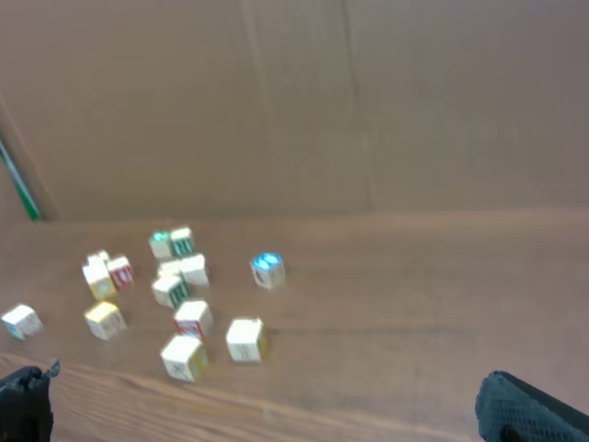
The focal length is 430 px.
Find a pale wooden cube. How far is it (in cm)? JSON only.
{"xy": [183, 353], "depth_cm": 41.2}
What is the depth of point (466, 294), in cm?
44.5
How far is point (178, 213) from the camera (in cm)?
85.8
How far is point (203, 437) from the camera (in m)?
0.357
